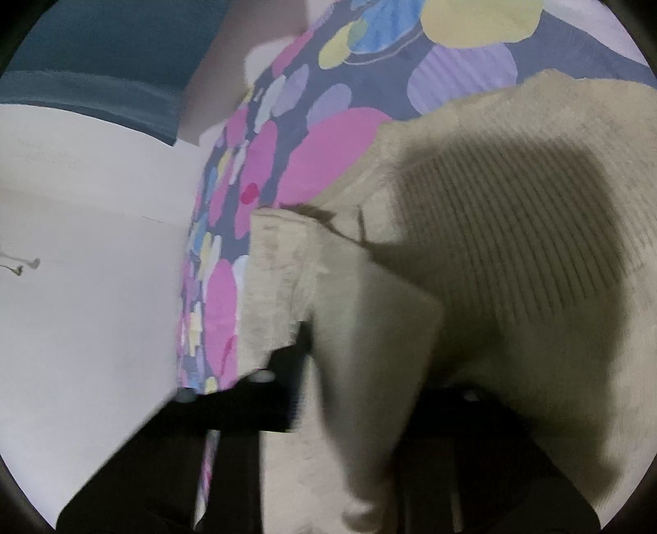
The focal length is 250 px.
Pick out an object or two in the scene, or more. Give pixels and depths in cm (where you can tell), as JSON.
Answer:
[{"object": "white wall", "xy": [82, 267]}, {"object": "garment", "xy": [513, 246], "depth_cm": 6.9}]

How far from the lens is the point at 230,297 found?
0.31 m

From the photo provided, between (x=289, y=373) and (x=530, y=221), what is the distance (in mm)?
96

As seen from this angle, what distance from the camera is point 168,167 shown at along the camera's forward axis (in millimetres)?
661

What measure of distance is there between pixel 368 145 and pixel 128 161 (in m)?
0.86

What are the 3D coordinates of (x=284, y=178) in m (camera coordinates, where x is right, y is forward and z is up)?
(-0.044, 0.240, 0.086)

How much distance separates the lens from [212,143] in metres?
0.61

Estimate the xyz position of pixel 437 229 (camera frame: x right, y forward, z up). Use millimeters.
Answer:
(45, 97, 15)

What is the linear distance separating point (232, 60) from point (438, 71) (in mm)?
501

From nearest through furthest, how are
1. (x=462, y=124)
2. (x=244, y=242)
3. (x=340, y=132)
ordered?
(x=462, y=124), (x=340, y=132), (x=244, y=242)

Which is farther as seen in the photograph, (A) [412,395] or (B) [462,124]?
(B) [462,124]

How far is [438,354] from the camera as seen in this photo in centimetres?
8.6

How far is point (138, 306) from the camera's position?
2.680ft

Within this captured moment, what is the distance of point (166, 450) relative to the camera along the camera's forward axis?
40mm

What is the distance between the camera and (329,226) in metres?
0.16

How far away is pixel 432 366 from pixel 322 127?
0.659ft

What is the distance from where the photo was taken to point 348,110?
174mm

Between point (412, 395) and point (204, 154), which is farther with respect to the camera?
point (204, 154)
